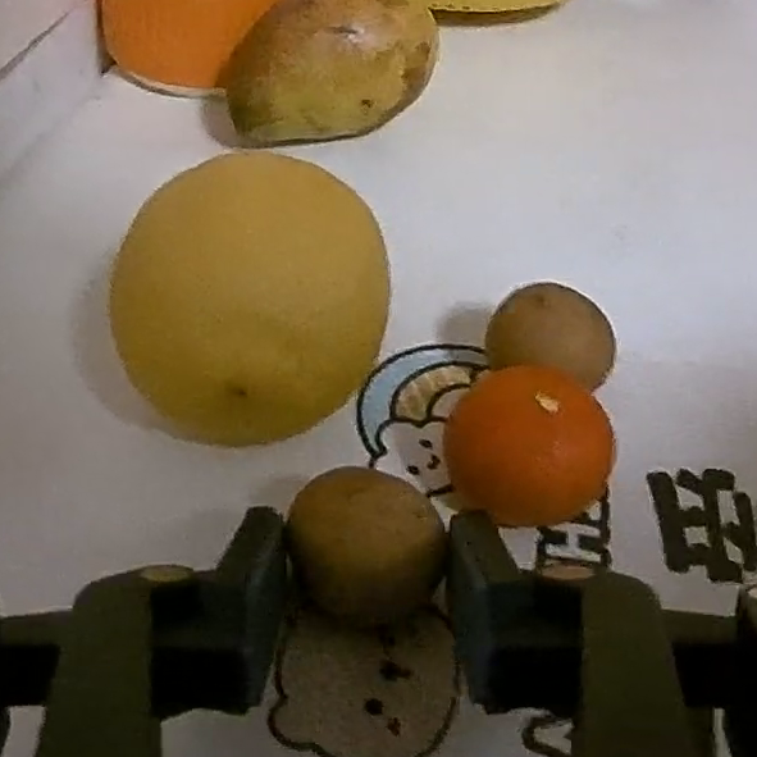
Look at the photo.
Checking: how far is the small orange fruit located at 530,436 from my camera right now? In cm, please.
Looks like 17.3 cm.
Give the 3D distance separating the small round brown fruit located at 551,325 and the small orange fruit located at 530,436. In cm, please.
Somewhere around 3.5 cm.
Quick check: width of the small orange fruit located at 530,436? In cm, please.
I'd put it at 3.3 cm.
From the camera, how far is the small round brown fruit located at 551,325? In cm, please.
Looks like 20.1 cm.
